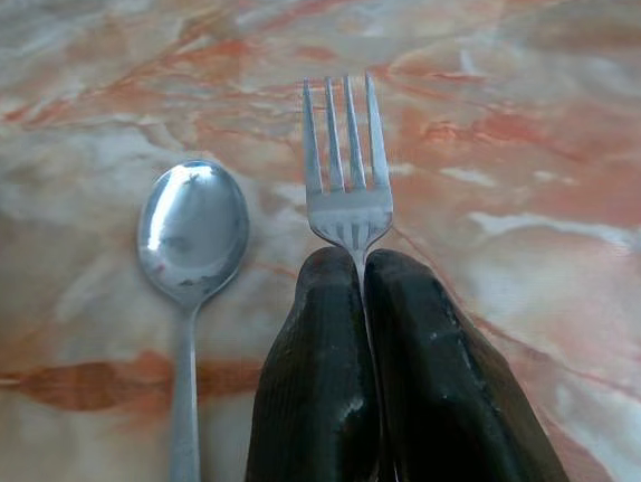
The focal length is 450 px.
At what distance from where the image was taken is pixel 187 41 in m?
0.297

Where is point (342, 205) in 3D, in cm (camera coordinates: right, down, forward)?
(0.6, -1.0, 13.1)

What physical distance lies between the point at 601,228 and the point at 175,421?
158 mm

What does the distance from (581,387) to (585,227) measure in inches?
2.59

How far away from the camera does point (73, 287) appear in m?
0.160

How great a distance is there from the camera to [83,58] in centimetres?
28.8

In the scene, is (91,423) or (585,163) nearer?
(91,423)

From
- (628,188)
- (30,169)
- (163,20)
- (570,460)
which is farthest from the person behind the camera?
(163,20)

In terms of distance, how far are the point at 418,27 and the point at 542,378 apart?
9.57 inches

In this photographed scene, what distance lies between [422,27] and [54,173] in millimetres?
236

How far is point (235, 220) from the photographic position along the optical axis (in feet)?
0.534

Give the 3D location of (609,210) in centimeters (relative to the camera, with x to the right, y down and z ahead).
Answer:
(10.9, -1.1, 17.2)

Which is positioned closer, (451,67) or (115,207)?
(115,207)

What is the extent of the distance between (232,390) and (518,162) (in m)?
0.149

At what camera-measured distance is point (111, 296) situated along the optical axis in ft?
0.512

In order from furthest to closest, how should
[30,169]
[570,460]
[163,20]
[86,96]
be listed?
[163,20] → [86,96] → [30,169] → [570,460]

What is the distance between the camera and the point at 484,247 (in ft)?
0.531

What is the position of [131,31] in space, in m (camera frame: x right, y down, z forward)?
(-0.134, -0.148, 0.314)

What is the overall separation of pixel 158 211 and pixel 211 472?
0.278 feet

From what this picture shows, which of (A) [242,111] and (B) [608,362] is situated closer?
(B) [608,362]

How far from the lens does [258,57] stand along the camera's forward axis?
276 millimetres

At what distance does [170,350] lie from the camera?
14.1cm

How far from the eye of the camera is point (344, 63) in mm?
265
